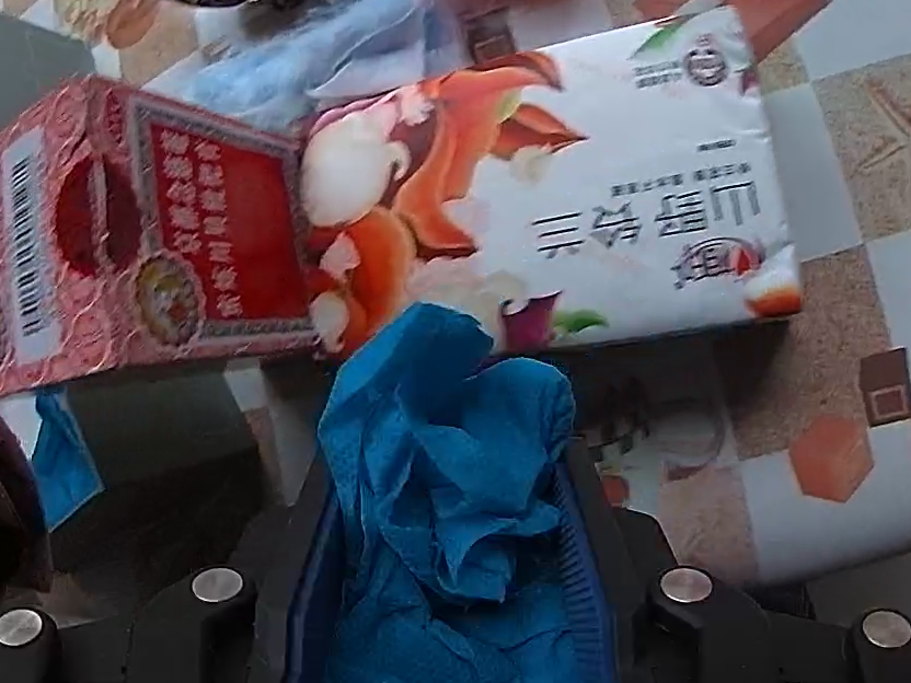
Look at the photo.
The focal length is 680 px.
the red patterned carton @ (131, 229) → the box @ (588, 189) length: 12cm
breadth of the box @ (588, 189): 9cm
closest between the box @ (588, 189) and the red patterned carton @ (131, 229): The red patterned carton
